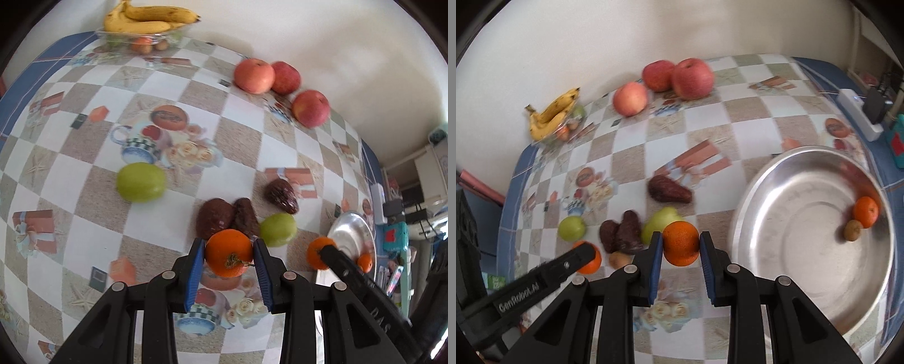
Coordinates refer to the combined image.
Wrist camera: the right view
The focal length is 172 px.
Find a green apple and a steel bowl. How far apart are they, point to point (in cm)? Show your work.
Green apple: at (658, 222), depth ~ 17.8 cm
Steel bowl: at (786, 195), depth ~ 17.6 cm
Difference in the image plane ~ 15.2 cm
Depth difference = 17.8 - 17.6 = 0.2 cm
Total distance = sqrt(difference in the image plane**2 + depth difference**2) = sqrt(15.2**2 + 0.2**2) = 15.2 cm
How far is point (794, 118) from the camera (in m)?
0.200
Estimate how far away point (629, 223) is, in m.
0.193
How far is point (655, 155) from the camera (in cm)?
25.0
